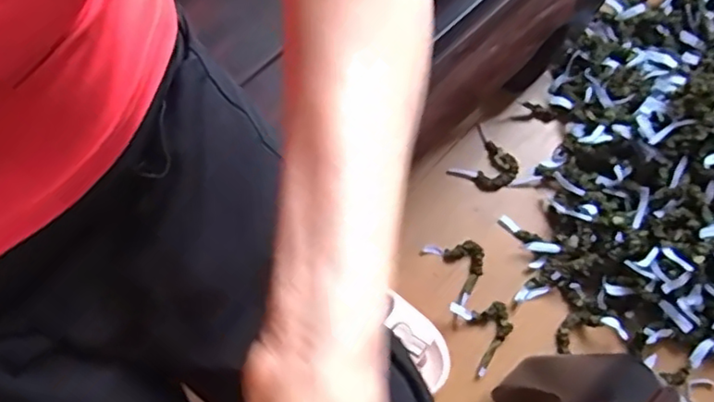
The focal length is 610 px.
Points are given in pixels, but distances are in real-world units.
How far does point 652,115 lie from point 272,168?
654mm

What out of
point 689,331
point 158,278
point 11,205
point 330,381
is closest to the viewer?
point 330,381

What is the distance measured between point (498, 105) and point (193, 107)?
0.608 metres

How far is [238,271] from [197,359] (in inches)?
2.43

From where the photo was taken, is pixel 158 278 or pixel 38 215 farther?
pixel 158 278

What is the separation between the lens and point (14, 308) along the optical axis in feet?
1.219

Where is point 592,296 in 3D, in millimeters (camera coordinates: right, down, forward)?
(343, 139, 896)

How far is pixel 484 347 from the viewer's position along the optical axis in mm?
883

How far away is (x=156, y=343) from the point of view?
394mm

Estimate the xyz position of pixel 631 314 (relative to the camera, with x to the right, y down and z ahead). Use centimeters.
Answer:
(38.7, 16.1, 86.9)

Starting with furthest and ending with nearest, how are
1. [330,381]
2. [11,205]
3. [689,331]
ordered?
[689,331]
[11,205]
[330,381]

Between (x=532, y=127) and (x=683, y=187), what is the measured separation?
0.240 m

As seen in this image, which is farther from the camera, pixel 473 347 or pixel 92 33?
pixel 473 347

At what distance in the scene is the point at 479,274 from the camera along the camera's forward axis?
2.991 feet

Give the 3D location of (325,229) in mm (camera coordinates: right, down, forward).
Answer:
(-13, 12, 258)

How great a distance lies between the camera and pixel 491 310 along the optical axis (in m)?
0.886

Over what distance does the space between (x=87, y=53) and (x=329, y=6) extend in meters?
0.138

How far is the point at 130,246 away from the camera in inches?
15.83

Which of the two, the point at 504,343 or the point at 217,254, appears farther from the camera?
the point at 504,343

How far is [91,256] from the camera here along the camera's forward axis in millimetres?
394

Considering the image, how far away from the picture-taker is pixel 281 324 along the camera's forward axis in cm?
25.5

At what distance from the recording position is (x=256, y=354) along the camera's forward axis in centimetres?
25.9

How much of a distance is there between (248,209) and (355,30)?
7.27 inches
